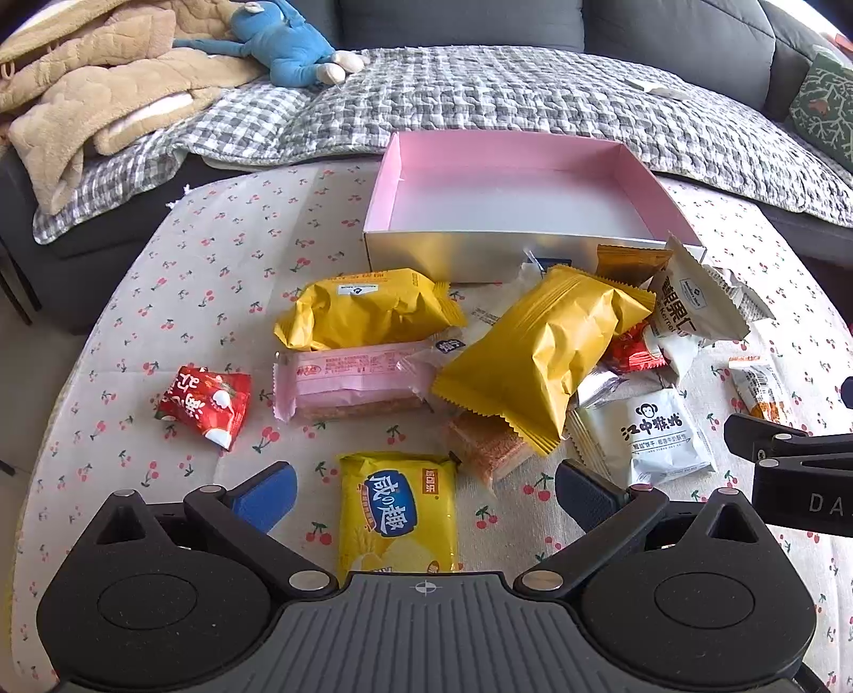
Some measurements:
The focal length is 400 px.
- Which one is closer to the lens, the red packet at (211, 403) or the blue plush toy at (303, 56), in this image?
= red packet
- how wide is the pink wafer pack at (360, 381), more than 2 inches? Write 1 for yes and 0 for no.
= 0
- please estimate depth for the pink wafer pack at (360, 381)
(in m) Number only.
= 0.213
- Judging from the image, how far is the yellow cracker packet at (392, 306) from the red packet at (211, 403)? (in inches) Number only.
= 4.8
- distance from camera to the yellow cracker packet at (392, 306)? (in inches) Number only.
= 8.8
